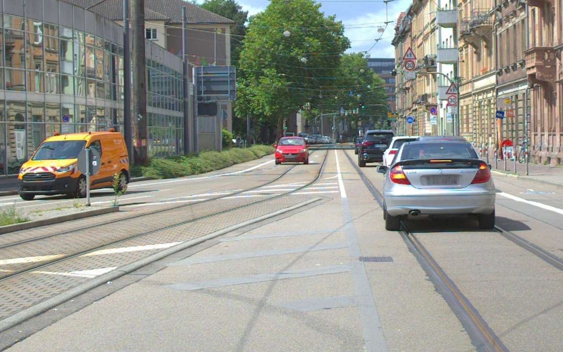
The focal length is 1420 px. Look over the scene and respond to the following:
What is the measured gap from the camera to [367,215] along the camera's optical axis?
25480mm

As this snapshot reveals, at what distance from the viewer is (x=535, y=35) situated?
68.7m

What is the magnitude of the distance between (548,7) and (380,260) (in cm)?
4858

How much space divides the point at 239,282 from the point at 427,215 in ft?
24.1

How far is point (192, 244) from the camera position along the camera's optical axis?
1861cm

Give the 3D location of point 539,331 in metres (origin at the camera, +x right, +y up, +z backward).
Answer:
(1.96, -1.17, -10.77)

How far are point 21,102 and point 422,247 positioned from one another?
3611 centimetres

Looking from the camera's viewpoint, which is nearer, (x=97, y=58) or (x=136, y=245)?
(x=136, y=245)

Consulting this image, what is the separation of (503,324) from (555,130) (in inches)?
2051

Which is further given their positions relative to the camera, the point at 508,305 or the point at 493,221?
the point at 493,221

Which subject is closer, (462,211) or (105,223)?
(462,211)

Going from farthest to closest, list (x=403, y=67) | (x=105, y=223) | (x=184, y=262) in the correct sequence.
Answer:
(x=403, y=67)
(x=105, y=223)
(x=184, y=262)

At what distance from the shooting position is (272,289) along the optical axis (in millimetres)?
13588

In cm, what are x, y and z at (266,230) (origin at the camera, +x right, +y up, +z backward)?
(-23, -82, -2161)

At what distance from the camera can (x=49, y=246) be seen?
1932cm

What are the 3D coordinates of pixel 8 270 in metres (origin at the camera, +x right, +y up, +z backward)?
(-3.03, -1.05, -15.96)

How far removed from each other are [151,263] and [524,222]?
29.1 ft

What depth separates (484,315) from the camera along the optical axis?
38.8 ft

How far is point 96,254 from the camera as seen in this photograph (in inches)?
702

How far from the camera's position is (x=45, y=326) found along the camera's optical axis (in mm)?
11166

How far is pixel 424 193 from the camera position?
69.0 ft

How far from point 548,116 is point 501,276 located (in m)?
51.6

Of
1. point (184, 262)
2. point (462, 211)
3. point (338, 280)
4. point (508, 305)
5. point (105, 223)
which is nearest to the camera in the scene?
point (508, 305)
